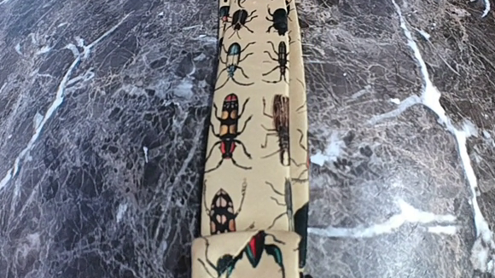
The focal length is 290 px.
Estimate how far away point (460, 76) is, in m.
0.142
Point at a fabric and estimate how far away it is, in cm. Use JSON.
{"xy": [249, 251], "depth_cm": 8.6}
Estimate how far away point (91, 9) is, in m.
0.206
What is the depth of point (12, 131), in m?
0.146
